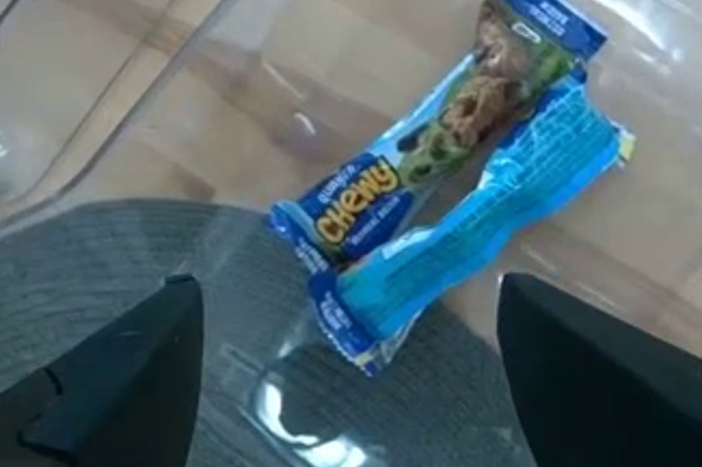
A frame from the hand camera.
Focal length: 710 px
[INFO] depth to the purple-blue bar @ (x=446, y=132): 9.5 inches
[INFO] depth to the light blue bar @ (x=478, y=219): 8.9 inches
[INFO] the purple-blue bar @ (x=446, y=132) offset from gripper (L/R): Right by 1.5 inches
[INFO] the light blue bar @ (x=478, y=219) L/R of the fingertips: Right
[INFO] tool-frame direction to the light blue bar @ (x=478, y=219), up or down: Down
